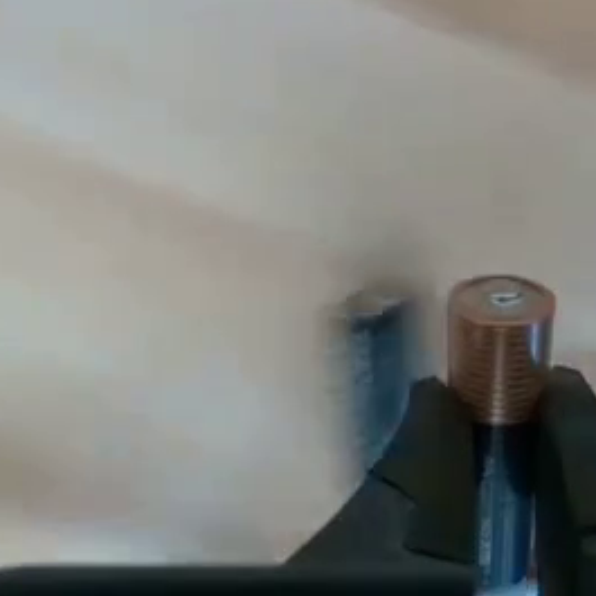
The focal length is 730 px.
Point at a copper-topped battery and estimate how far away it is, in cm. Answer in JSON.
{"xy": [500, 306], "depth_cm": 9.7}
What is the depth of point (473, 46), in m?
0.13
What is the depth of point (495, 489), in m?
0.09
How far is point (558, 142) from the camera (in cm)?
13.5
